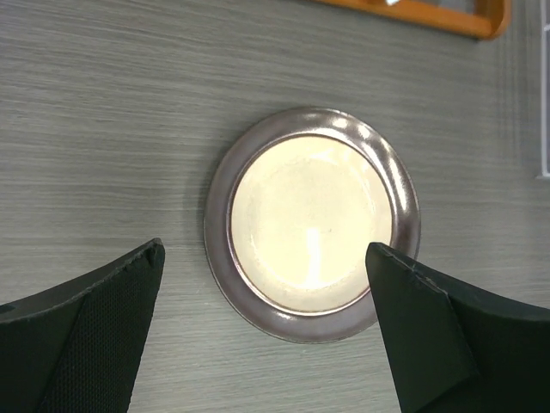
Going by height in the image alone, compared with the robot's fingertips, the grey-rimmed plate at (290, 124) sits higher.
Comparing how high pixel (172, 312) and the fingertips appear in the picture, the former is lower.
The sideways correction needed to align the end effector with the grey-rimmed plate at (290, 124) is 2 centimeters to the right.
